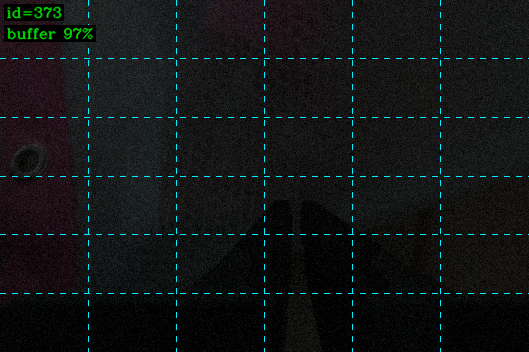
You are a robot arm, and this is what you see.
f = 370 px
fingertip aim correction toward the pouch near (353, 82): 0.6 inches right; 1.5 inches up
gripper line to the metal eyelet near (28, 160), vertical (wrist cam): 0.4 inches up
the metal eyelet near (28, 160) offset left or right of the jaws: 3.6 inches left
